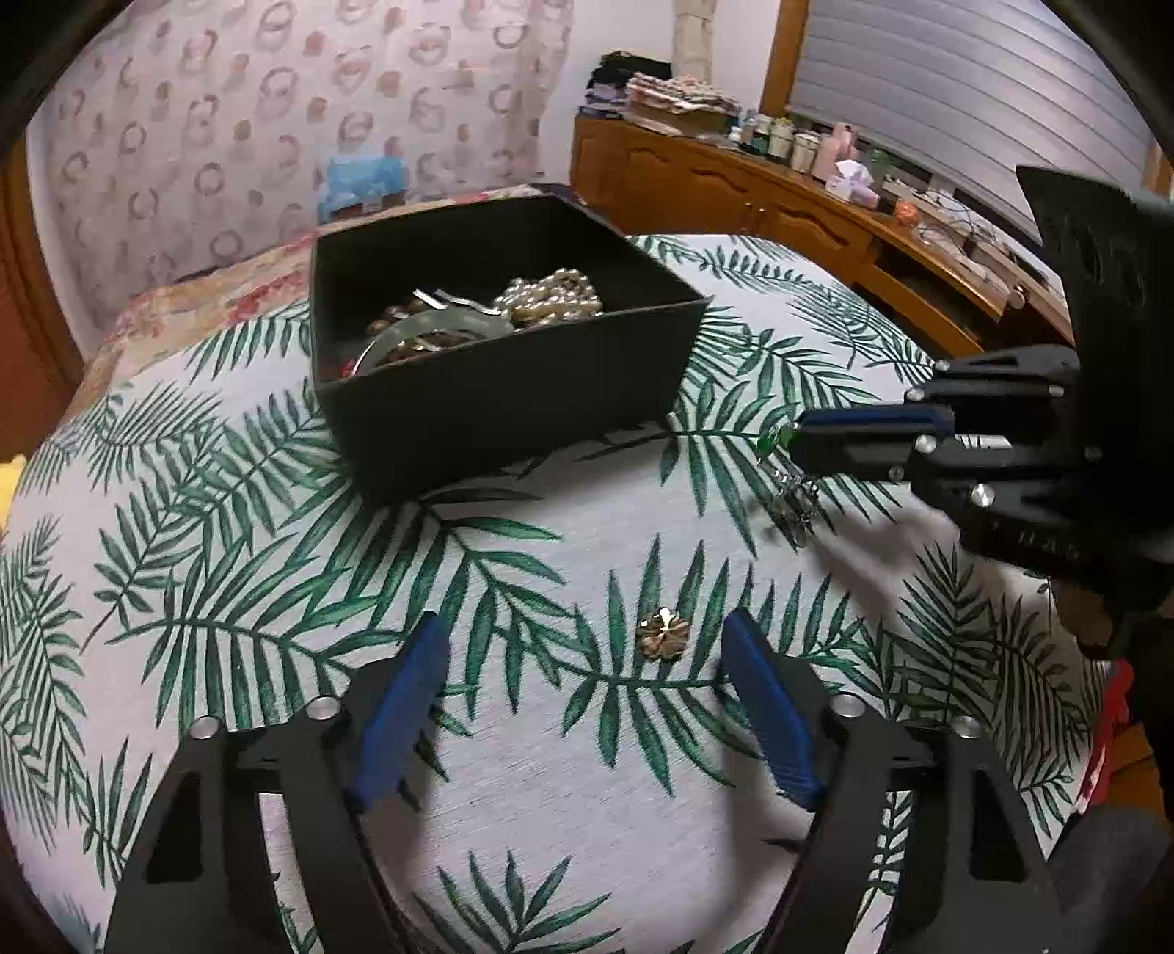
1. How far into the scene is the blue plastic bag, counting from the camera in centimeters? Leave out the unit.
131.6
